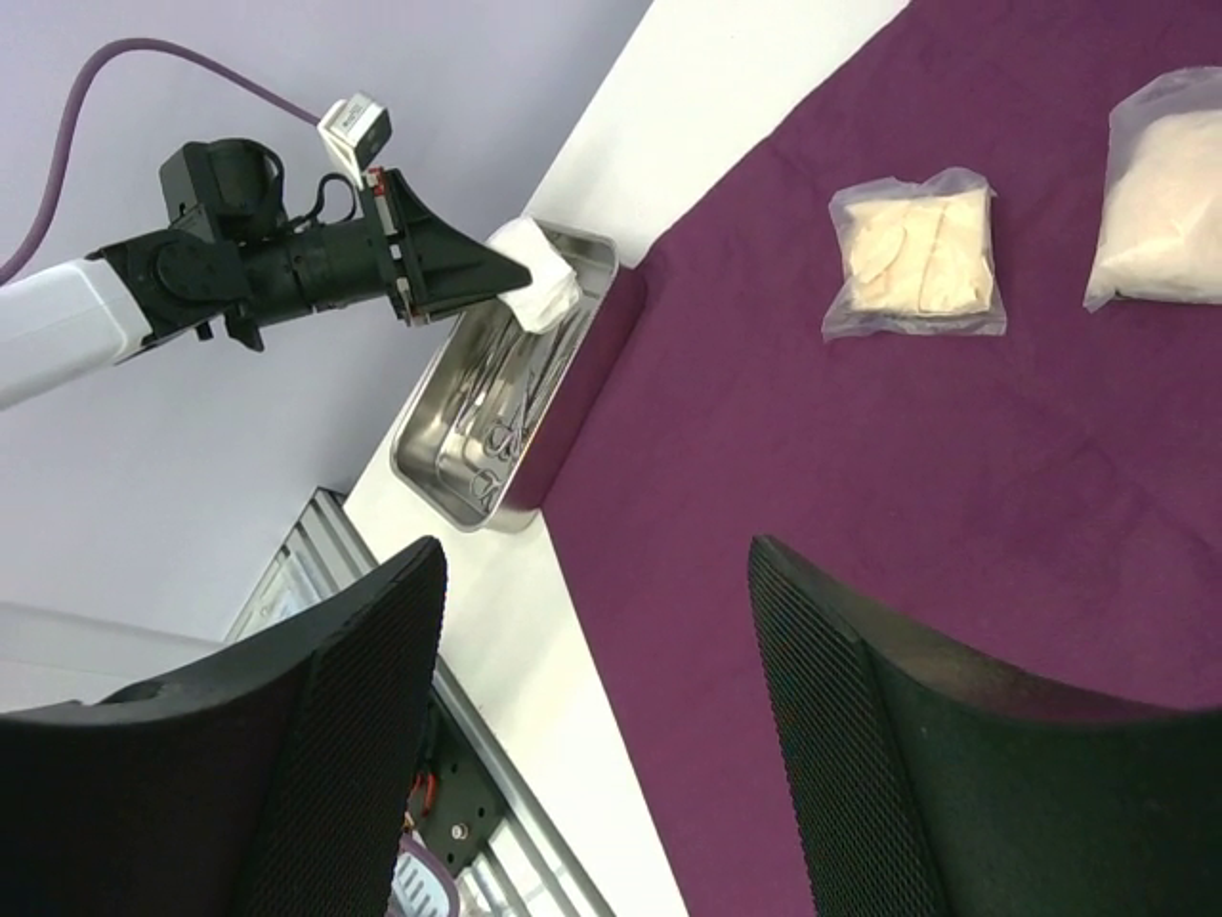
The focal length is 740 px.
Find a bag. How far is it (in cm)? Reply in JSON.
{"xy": [913, 239], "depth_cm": 40.3}
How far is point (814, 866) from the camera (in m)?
0.109
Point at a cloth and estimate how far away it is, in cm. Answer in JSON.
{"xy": [1016, 488], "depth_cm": 35.9}
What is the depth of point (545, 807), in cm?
47.7
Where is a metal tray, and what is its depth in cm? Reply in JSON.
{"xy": [468, 449], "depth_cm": 63.1}
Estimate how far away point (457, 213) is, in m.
0.707
